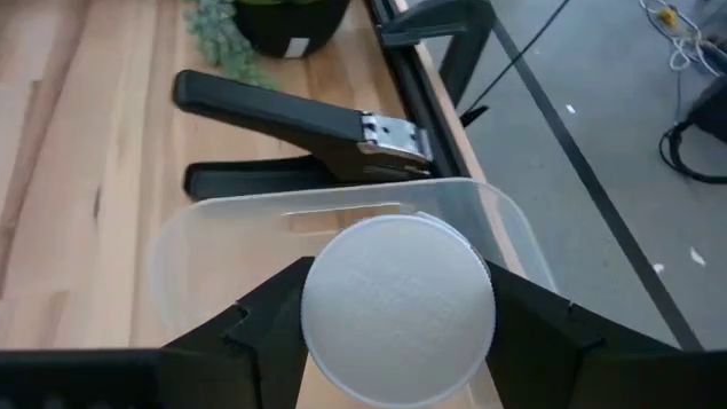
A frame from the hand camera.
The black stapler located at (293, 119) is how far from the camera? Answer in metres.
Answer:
0.173 m.
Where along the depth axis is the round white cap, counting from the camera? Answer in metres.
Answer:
0.084 m.
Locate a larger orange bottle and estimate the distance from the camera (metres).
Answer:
No larger orange bottle in this image.
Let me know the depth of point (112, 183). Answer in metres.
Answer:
0.220 m.
